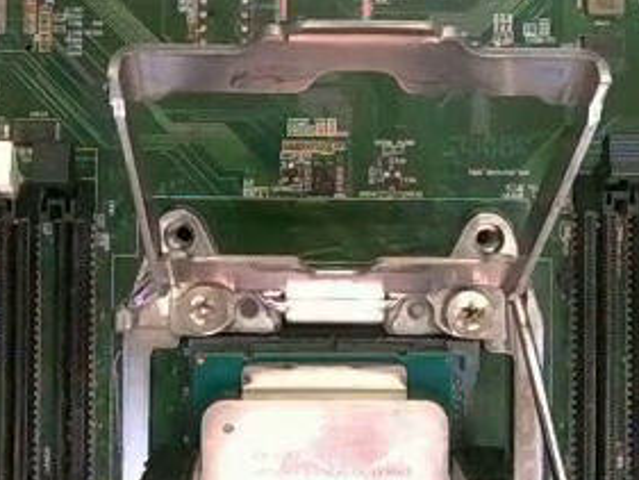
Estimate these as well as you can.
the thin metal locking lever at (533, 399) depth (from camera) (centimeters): 16.7
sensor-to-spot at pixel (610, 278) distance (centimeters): 16.6
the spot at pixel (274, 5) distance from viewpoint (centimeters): 16.2
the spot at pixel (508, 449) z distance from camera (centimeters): 17.0
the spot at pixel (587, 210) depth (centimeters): 16.6
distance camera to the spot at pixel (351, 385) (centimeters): 16.3
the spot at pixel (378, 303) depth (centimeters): 16.4
